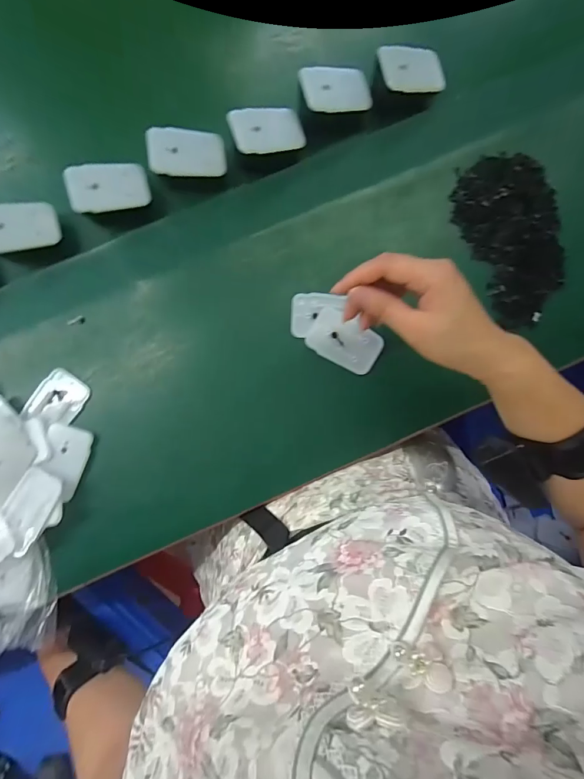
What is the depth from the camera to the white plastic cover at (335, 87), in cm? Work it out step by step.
Opposite edges: (301, 90), (369, 87)
Physical size across the view ≈ 6.5 cm
Size in the image = √((369 − 301)² + (90 − 87)²) = 68 px
Focal length ≈ 380 px
Depth = focal length × physical size / size in the image = 380 × 6.5 / 68 = 36.3 cm
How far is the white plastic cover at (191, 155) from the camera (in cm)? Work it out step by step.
Opposite edges: (146, 151), (225, 153)
Physical size across the view ≈ 7.4 cm
Size in the image = √((225 − 146)² + (153 − 151)²) = 79 px
Depth = focal length × physical size / size in the image = 380 × 7.4 / 79 = 35.6 cm
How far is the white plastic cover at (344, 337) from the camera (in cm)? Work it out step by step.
Opposite edges: (312, 324), (377, 359)
Physical size across the view ≈ 7.3 cm
Size in the image = √((377 − 312)² + (359 − 324)²) = 74 px
Depth = focal length × physical size / size in the image = 380 × 7.3 / 74 = 37.5 cm
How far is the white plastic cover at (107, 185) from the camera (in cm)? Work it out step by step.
Opposite edges: (66, 192), (147, 180)
Physical size across the view ≈ 7.8 cm
Size in the image = √((147 − 66)² + (192 − 180)²) = 82 px
Depth = focal length × physical size / size in the image = 380 × 7.8 / 82 = 36.1 cm
